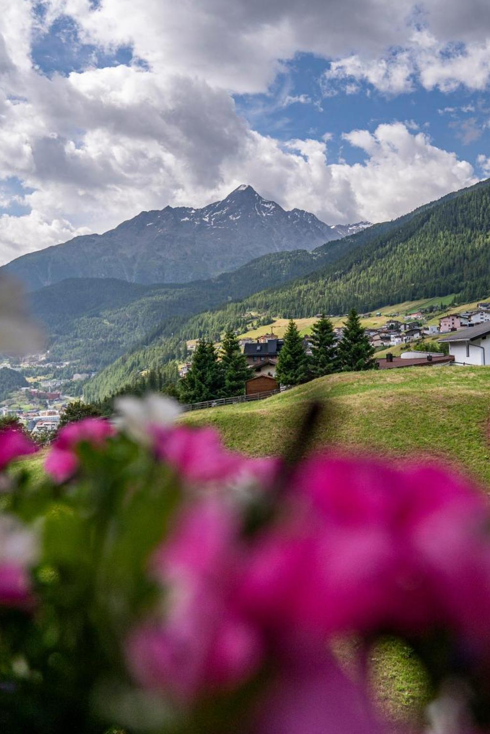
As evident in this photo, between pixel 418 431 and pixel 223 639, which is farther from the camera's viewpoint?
pixel 418 431

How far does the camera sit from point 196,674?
0.74 feet

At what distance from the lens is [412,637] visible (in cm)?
26

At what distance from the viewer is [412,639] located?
0.26m

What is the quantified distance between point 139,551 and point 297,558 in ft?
0.29

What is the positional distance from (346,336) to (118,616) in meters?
37.3

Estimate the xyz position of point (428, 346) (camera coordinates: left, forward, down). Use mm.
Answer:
(-19204, 57225, -2160)

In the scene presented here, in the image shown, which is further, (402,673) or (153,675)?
(402,673)

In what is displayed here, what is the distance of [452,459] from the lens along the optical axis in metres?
11.1

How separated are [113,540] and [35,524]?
0.12 metres

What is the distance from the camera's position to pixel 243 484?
1.26ft

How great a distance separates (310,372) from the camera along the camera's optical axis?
3794cm

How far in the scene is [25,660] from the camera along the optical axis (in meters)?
0.43

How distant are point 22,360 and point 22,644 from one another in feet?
1.20

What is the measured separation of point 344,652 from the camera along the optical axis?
0.31 m

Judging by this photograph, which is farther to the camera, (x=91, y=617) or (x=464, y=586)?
(x=91, y=617)

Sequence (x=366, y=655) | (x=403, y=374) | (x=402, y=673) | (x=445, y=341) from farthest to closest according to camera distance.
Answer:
(x=445, y=341) > (x=403, y=374) > (x=402, y=673) > (x=366, y=655)

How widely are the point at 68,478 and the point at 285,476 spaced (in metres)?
0.24

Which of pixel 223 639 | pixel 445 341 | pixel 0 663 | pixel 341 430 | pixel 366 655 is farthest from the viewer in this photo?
pixel 445 341

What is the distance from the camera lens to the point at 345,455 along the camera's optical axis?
346mm

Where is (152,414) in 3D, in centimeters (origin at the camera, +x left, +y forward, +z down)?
(9, 55, 5)

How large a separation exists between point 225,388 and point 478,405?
69.1ft

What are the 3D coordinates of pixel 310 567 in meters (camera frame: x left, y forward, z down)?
(-0.02, 0.21, 0.08)
